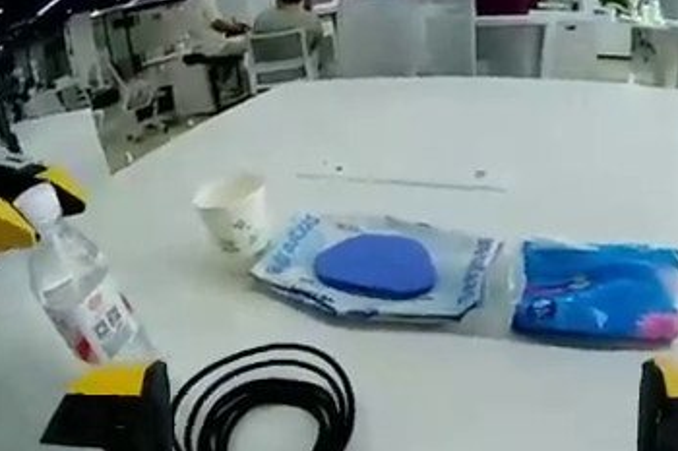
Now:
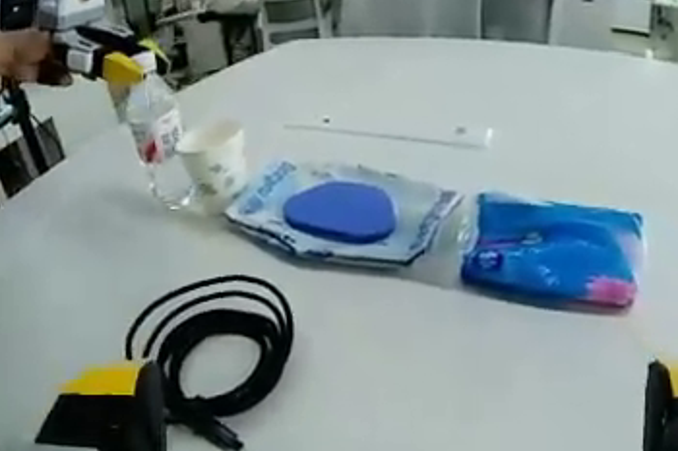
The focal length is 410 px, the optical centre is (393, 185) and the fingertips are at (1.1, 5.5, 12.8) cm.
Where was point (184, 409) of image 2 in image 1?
out of view
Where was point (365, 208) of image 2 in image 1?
[402, 261]
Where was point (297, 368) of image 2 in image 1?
[359, 438]
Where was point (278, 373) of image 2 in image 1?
[341, 447]
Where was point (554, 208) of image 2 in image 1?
[599, 250]
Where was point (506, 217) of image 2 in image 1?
[552, 263]
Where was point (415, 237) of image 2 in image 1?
[461, 289]
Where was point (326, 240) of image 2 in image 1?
[367, 298]
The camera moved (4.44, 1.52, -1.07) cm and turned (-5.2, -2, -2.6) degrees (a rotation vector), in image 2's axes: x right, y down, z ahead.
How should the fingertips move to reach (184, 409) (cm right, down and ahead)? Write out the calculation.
Match in image 1: out of view, so can't triangulate
Depth by eye ≈ 20.8 cm
Right of the camera ≈ -13.3 cm
Down from the camera ≈ 14.3 cm
Offset = (right, down, depth) - fingertips = (-13.3, 14.3, 20.8) - (1.1, 5.5, 12.8) = (-14.4, 8.8, 8.0) cm
Is that point where the fingertips would close? no
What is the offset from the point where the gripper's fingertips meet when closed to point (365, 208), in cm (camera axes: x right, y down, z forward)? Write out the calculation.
Match in image 1: (402, 261)
Lens distortion: small
With the camera's turn undone = (402, 261) rotated by (5.2, 2, 2.6) degrees = (414, 224)
Shift in x = 414 - 365 = 49 px
Pixels from centre = 414 - 393 = 21 px
Depth = (focal length · move right - pixels from centre · move ahead) / shift = (410 · 4.44 - 21 · (-1.07)) / 49 = (1820.4 - (-22.47)) / 49 = 1842.87 / 49 = 37.6 cm
Right of the camera = (x - centre x) · depth / focal length = (365 - 393) · 37.6 / 410 = -2.6 cm
Down from the camera = (y - centre y) · depth / focal length = (208 - 185) · 37.6 / 410 = 2.1 cm
Offset = (right, down, depth) - fingertips = (-2.6, 2.1, 37.6) - (1.1, 5.5, 12.8) = (-3.7, -3.4, 24.8) cm
Is that point where the fingertips would close? no
